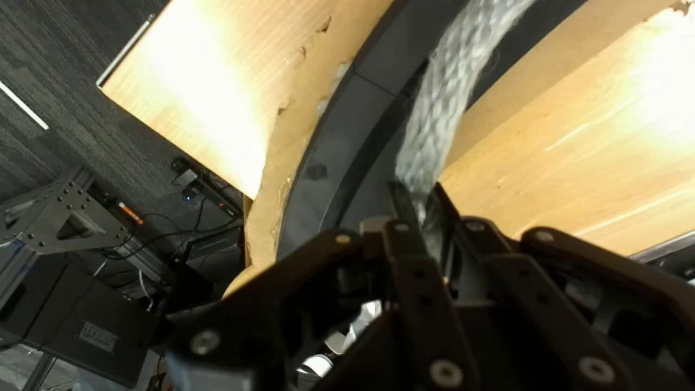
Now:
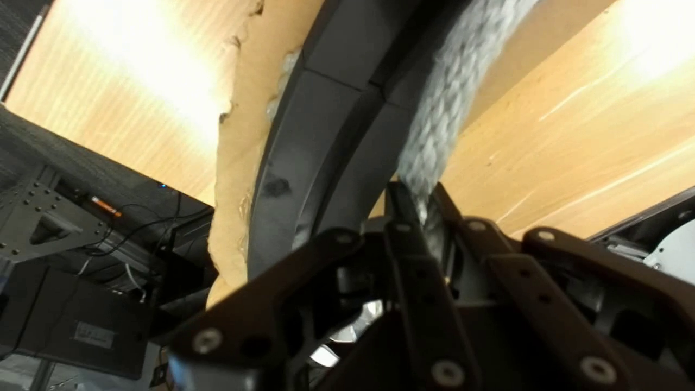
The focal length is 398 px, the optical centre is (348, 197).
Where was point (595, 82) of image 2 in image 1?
[597, 122]
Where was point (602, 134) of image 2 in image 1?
[603, 170]
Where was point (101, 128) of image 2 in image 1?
[172, 116]
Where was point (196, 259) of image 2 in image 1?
[207, 273]
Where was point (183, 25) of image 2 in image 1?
[256, 38]
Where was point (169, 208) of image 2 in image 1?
[189, 221]
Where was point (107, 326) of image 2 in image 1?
[112, 330]
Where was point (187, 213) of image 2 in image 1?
[205, 228]
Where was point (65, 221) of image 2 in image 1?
[91, 221]
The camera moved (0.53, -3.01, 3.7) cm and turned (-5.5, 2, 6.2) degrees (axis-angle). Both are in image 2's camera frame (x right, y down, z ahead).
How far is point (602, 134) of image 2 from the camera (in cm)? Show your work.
Match in image 1: (603, 170)
Lens distortion: small
Without the rotation = (603, 170) rotated by (5.5, -2, -6.2) degrees = (581, 106)
Parallax in y = 106 - 134 = -28 px
Pixels from centre = 106 - 197 = -91 px
Depth = (focal length * move down - pixels from centre * move ahead) / parallax = (398 * (-3.01) - (-91) * 3.7) / (-28) = (-1197.98 - (-336.7)) / (-28) = -861.28 / (-28) = 30.8 cm
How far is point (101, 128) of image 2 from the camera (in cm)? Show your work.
Match in image 1: (172, 116)
Lens distortion: small
Without the rotation = (172, 116) rotated by (5.5, -2, -6.2) degrees = (141, 95)
Parallax in x = 141 - 101 = 40 px
Pixels from centre = 141 - 348 = -207 px
Depth = (focal length * move right - pixels from centre * move ahead) / parallax = (398 * 0.53 - (-207) * 3.7) / 40 = (210.94 - (-765.9)) / 40 = 976.84 / 40 = 24.4 cm
